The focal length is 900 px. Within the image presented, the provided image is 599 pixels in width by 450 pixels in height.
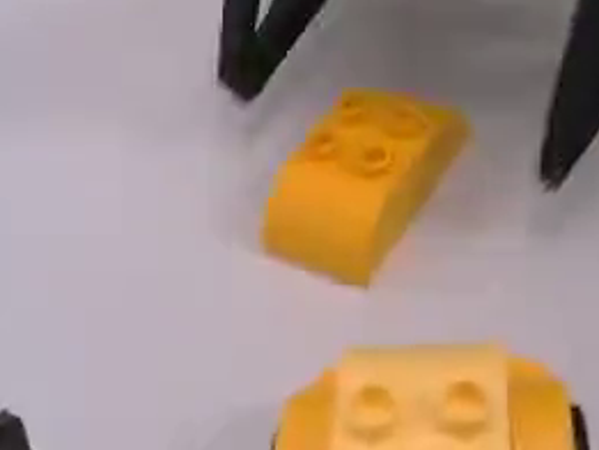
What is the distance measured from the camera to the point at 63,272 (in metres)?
0.259

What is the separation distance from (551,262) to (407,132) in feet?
0.171

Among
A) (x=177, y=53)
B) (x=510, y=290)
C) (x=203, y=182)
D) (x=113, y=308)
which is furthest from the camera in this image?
(x=177, y=53)

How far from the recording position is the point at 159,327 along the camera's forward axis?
0.240 m

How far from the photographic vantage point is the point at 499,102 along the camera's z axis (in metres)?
0.274

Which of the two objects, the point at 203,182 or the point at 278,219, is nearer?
the point at 278,219

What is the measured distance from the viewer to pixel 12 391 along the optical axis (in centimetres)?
23.5

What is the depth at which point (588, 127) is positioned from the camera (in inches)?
8.39

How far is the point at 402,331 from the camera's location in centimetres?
22.3

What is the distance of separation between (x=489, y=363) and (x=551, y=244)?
0.074 meters

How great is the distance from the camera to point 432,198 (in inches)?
9.90

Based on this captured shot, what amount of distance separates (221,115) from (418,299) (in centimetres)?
10.0

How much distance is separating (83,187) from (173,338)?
2.67 inches

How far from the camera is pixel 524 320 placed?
0.718ft

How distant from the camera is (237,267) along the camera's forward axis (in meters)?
0.248

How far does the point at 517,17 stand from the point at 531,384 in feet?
0.562

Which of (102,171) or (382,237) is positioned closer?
(382,237)

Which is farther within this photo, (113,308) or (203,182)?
(203,182)

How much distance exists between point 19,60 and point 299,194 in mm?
144

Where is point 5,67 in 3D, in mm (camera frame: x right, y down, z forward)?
(-100, -56, 331)

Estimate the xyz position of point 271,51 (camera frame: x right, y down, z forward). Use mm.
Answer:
(-8, -52, 269)

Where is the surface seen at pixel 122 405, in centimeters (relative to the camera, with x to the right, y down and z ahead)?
(-4.0, 4.1, 22.6)

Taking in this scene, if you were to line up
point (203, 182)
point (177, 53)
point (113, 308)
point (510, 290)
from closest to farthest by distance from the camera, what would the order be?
point (510, 290) < point (113, 308) < point (203, 182) < point (177, 53)
